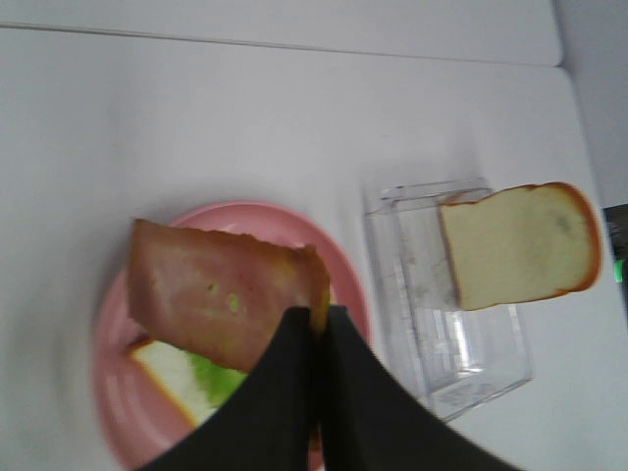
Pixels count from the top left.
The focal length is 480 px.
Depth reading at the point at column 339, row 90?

Around 0.459 m.

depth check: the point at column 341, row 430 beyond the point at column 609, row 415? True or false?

False

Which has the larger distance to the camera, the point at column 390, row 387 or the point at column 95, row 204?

The point at column 95, row 204 is further away.

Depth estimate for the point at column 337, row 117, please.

I'd estimate 0.451 m.

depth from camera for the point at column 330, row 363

Roughly 0.092 m.

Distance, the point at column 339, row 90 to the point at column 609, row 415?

Just about 0.512 m.

